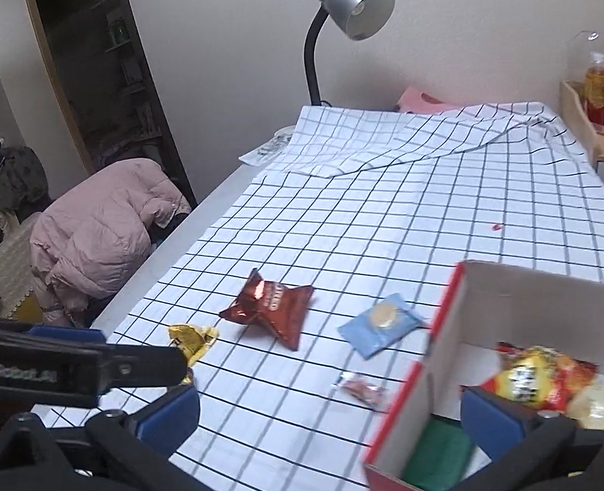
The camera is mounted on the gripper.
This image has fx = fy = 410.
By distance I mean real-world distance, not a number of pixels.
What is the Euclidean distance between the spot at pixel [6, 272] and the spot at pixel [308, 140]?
Around 62.6 inches
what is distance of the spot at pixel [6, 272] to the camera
Around 61.7 inches
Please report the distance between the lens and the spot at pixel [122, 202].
Around 45.8 inches
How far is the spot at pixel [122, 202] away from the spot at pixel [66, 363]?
Around 45.2 inches
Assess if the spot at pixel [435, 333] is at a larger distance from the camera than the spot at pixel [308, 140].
No
